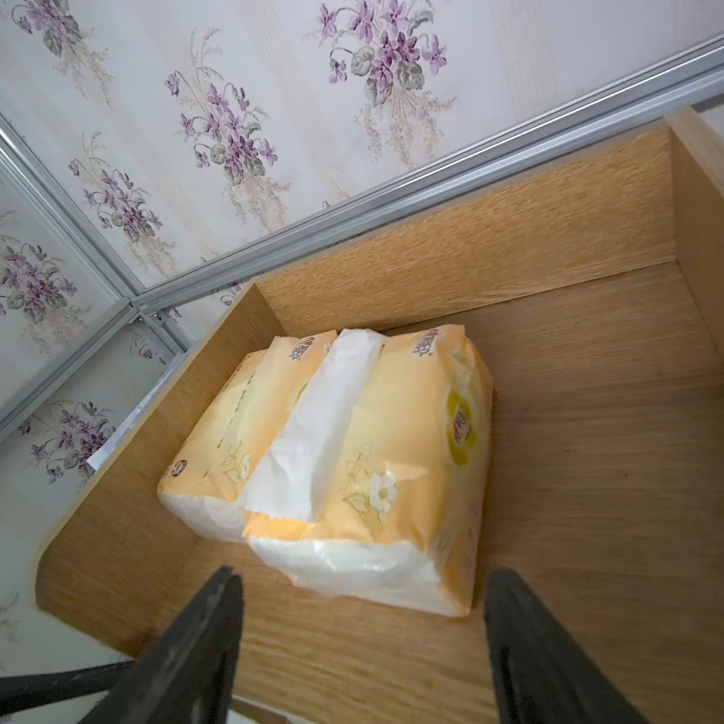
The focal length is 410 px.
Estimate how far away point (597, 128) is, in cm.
34.8
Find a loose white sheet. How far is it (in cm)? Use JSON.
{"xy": [323, 426], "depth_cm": 19.3}
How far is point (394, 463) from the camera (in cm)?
16.7
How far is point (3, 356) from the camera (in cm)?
55.6
